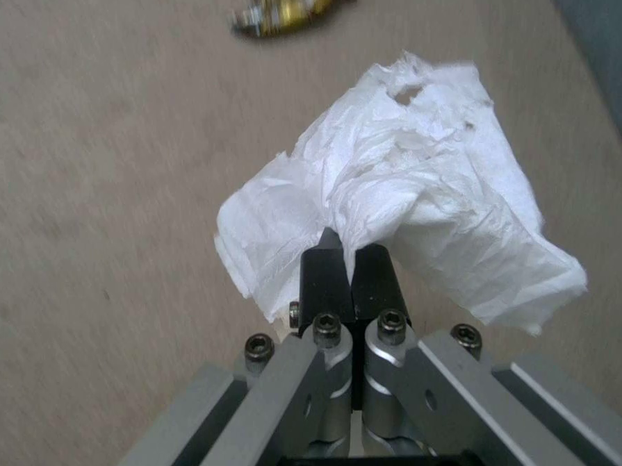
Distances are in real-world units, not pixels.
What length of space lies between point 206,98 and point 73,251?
0.582ft

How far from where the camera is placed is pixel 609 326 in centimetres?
28.1

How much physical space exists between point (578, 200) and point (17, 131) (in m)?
0.566

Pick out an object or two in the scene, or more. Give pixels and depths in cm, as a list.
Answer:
- crumpled white tissue (405, 211): 13.2 cm

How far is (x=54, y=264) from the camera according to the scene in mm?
263

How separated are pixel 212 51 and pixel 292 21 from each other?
11.5cm

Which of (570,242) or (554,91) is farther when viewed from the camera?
(554,91)

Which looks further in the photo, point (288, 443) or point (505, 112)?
point (505, 112)

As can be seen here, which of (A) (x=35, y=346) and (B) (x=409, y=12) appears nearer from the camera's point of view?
(A) (x=35, y=346)

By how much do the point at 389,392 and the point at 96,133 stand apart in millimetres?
352

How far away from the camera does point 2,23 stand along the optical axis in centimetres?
40.4

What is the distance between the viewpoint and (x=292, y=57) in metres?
0.422

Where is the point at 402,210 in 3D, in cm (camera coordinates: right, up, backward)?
(3.5, 0.6, -13.1)

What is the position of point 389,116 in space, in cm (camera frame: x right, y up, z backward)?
(4.0, 4.4, -17.0)

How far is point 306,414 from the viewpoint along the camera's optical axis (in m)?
0.080

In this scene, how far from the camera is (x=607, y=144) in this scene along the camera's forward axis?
1.294 ft

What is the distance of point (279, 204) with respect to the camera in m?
0.171

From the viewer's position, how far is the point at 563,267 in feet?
0.440
